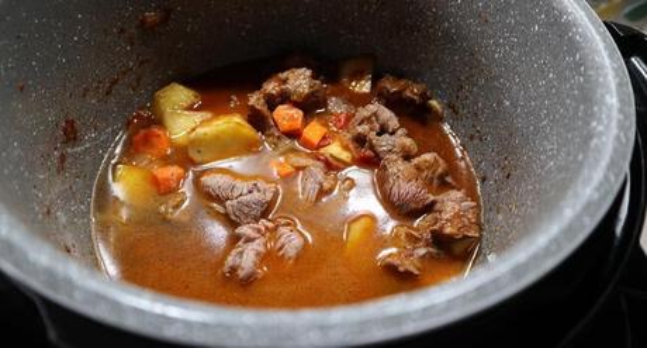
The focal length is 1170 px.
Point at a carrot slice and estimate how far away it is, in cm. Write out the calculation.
Position in the image: (152, 141)
Edges: (132, 140), (169, 144)
Size in pixels = √((169 - 132)² + (144 - 140)²) = 37 px
Real size ≈ 2.2 cm
Depth = focal length · real size / size in pixels = 1170 · 2.2 / 37 = 69.6 cm
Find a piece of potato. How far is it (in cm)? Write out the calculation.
Position in the image: (222, 138)
Edges: (189, 145), (258, 133)
Size in pixels = √((258 - 189)² + (145 - 133)²) = 70 px
Real size ≈ 4.0 cm
Depth = focal length · real size / size in pixels = 1170 · 4.0 / 70 = 66.9 cm
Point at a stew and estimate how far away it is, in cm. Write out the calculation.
Position in the image: (287, 189)
Edges: (93, 197), (476, 181)
Size in pixels = √((476 - 93)² + (197 - 181)²) = 383 px
Real size ≈ 21.4 cm
Depth = focal length · real size / size in pixels = 1170 · 21.4 / 383 = 65.4 cm
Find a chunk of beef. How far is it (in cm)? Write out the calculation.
Position in the image: (239, 196)
Edges: (200, 181), (267, 206)
Size in pixels = √((267 - 200)² + (206 - 181)²) = 72 px
Real size ≈ 3.9 cm
Depth = focal length · real size / size in pixels = 1170 · 3.9 / 72 = 63.4 cm
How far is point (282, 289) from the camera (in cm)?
60.6
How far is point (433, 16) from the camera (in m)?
0.688
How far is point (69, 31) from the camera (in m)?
0.653
